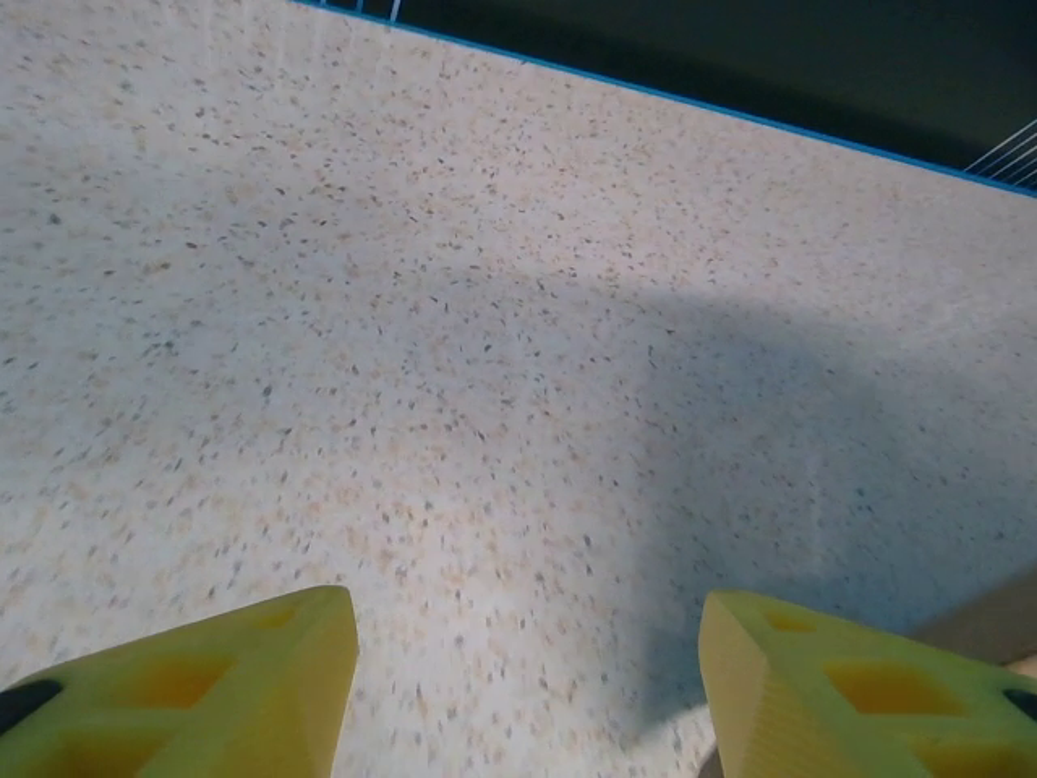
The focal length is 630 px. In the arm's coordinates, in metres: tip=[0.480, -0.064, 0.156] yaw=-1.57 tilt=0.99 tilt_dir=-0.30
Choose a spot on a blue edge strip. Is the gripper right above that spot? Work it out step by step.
Blue edge strip: pixel (762, 120)
Going straight down, the gripper lands at: (355, 658)
Offset right in the picture ≈ 0.229 m
Offset up in the picture ≈ 0.346 m
Picture right, in the arm's axes = (cos(yaw), sin(yaw)) = (cos(-1.57), sin(-1.57)) = (0.001, -1.000)
Picture up, in the arm's axes = (-sin(yaw), cos(yaw)) = (1.000, 0.001)
Move = offset right * picture right + offset up * picture up = 0.229 * (0.001, -1.000) + 0.346 * (1.000, 0.001) = (0.346, -0.229) m
Goal = tip + move = (0.480, -0.064) + (0.346, -0.229) = (0.826, -0.293) m
Distance to move = sqrt(0.346^2 + (-0.229)^2) = 0.415 m
Lined up (within 0.02 m)? 0.415 >= 0.02, so no
